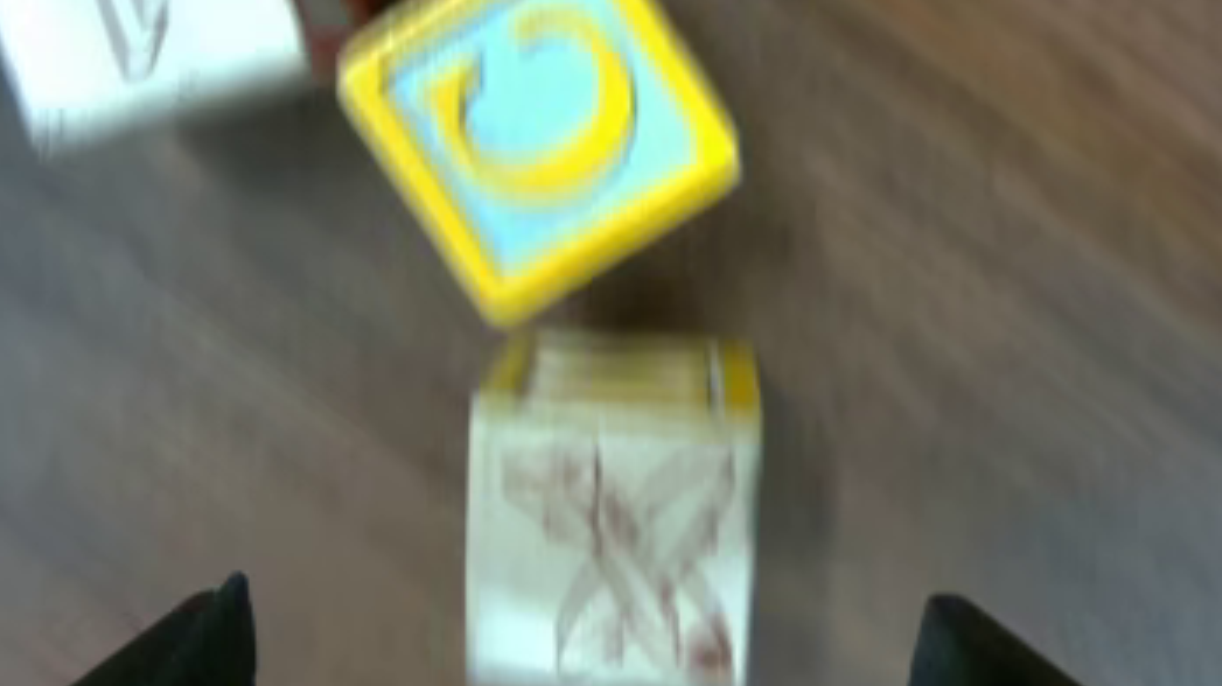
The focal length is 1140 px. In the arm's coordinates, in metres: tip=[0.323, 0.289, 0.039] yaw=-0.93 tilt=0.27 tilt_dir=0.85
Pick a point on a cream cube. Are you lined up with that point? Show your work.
Cream cube: pixel (618, 414)
Where the gripper would land: (590, 552)
Offset right in the picture ≈ 0.003 m
Offset up in the picture ≈ 0.014 m
Picture right, in the arm's axes = (cos(yaw), sin(yaw)) = (cos(-0.93), sin(-0.93)) = (0.598, -0.802)
Picture up, in the arm's axes = (-sin(yaw), cos(yaw)) = (0.802, 0.598)
Move = offset right * picture right + offset up * picture up = 0.003 * (0.598, -0.802) + 0.014 * (0.802, 0.598) = (0.013, 0.006) m
New position = tip + move = (0.323, 0.289) + (0.013, 0.006) = (0.336, 0.295) m
Length of the move = sqrt(0.013^2 + 0.006^2) = 0.014 m
Lined up (within 0.02 m)? 0.014 < 0.02, so yes
